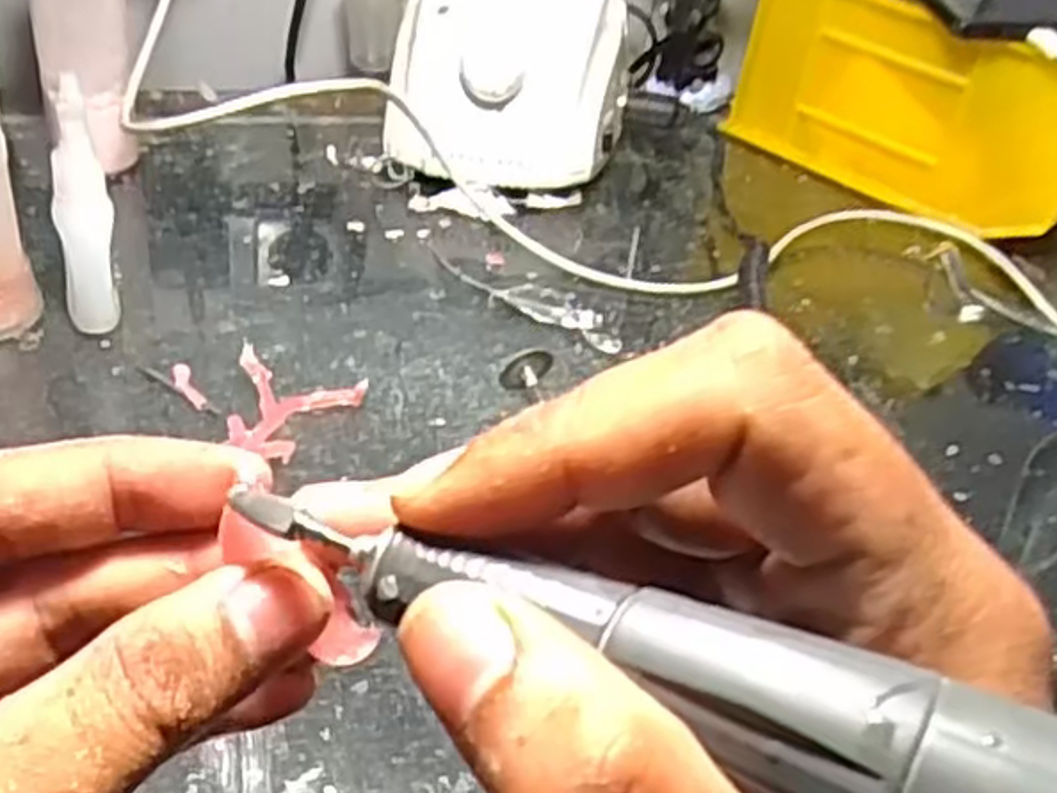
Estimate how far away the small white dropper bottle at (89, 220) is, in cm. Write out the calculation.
Edges: (59, 75), (102, 335)
Actual size ≈ 9.2 cm
Apparent size = √((102 − 59)² + (335 − 75)²) = 264 px
Focal length ≈ 1120 px
Depth = focal length × actual size / apparent size = 1120 × 9.2 / 264 = 39.0 cm
